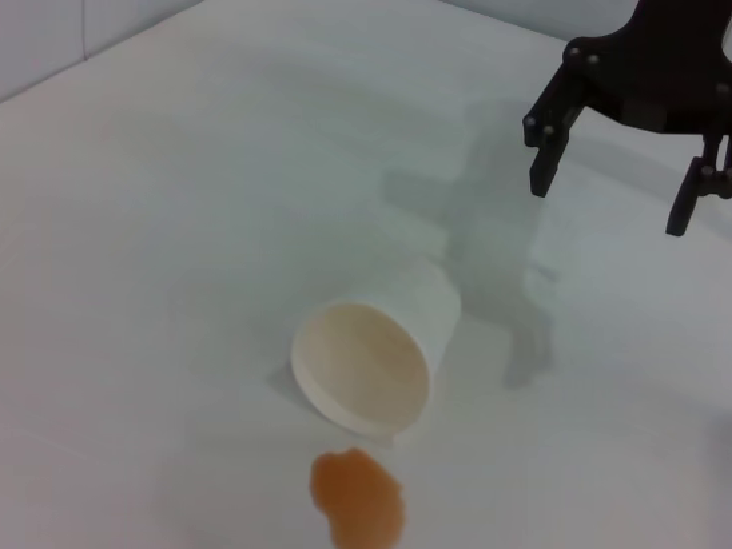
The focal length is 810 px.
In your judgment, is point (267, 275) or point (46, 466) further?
point (267, 275)

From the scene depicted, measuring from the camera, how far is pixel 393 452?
39.5 cm

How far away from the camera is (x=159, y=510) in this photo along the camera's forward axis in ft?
1.13

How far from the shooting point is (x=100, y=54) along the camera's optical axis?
2.131ft

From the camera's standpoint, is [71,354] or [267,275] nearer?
[71,354]

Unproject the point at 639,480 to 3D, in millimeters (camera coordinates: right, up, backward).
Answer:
(138, -104, -415)

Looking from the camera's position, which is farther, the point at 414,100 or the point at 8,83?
the point at 414,100

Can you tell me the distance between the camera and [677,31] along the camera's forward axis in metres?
0.39

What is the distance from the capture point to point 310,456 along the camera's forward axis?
383mm

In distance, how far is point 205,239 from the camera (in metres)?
0.49

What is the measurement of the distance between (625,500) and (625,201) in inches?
11.84

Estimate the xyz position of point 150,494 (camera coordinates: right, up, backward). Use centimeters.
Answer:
(-9.2, -9.5, -34.9)

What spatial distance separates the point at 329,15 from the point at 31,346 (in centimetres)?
52.2

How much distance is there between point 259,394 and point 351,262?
12.9cm

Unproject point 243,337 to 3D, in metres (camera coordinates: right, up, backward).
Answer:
(-0.066, -0.034, -0.436)

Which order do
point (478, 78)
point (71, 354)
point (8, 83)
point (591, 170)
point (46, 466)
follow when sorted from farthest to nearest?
1. point (478, 78)
2. point (591, 170)
3. point (8, 83)
4. point (71, 354)
5. point (46, 466)

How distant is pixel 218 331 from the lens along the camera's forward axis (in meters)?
0.43

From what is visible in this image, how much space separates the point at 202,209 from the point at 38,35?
0.615ft

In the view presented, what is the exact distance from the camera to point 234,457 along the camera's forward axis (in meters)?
0.37

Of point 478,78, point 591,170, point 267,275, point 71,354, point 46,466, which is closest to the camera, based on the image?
point 46,466

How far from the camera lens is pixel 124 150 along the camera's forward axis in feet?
1.81

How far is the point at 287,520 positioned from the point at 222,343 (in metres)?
0.11

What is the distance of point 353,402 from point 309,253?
0.12 m
